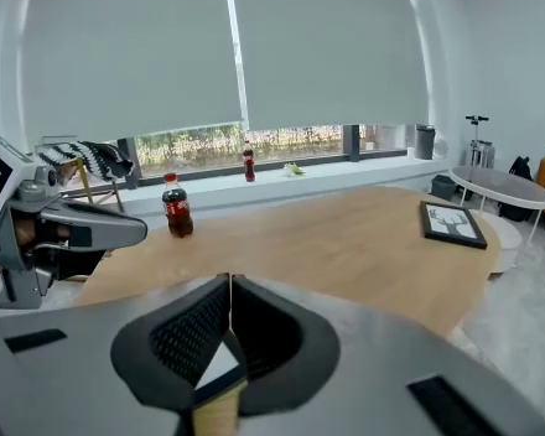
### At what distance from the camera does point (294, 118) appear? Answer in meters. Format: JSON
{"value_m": 1.067}

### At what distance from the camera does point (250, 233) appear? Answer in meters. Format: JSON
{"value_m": 0.441}

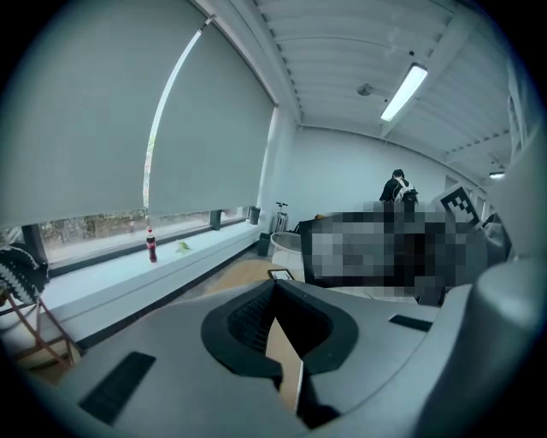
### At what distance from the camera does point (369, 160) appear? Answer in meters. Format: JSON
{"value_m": 2.389}

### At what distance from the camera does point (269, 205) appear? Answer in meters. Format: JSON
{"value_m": 2.343}

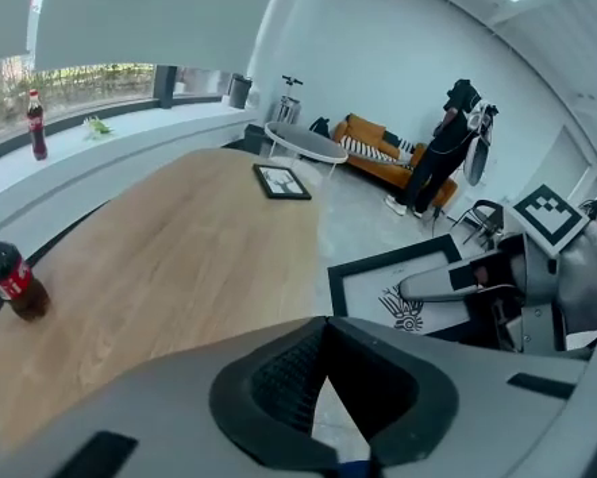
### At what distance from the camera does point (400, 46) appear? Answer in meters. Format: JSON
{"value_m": 1.706}

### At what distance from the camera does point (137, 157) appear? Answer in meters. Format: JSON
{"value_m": 0.818}

